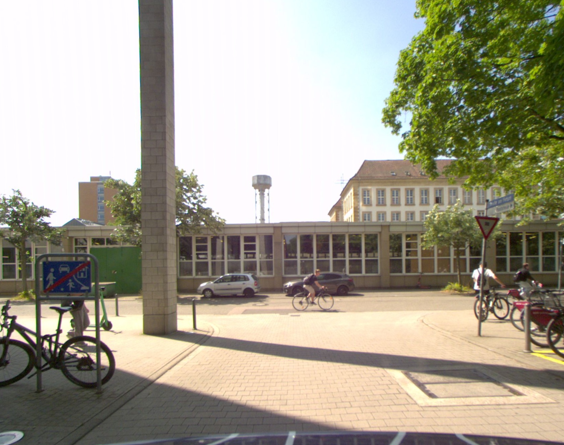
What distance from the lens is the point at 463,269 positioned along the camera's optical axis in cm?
2321

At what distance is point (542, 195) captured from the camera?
1298cm

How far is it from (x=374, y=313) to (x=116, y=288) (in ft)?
63.4

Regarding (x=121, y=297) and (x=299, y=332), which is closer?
(x=299, y=332)

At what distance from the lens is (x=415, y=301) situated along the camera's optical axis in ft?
55.2

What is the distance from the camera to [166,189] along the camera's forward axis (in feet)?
28.0

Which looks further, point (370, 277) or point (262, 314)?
point (370, 277)

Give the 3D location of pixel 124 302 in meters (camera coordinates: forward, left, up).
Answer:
(19.14, 9.29, -4.74)

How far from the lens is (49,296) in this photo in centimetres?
403

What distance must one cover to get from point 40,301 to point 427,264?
23.6 meters

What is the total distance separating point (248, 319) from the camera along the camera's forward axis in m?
11.8

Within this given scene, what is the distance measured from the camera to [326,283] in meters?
19.2

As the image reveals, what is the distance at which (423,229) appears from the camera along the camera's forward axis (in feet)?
75.3

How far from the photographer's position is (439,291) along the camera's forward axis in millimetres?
21480

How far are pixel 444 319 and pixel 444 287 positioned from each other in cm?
1342

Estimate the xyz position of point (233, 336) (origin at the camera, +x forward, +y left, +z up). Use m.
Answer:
(8.38, 1.27, -3.05)

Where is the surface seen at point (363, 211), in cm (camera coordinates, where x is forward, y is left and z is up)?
(6284, -1591, 201)

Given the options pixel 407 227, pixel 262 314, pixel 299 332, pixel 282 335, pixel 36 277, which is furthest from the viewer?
pixel 407 227

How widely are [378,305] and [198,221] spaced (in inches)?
451

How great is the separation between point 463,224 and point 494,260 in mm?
5357

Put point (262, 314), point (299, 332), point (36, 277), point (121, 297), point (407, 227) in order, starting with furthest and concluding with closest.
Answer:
point (407, 227) > point (121, 297) > point (262, 314) > point (299, 332) > point (36, 277)

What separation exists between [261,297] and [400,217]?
162 ft
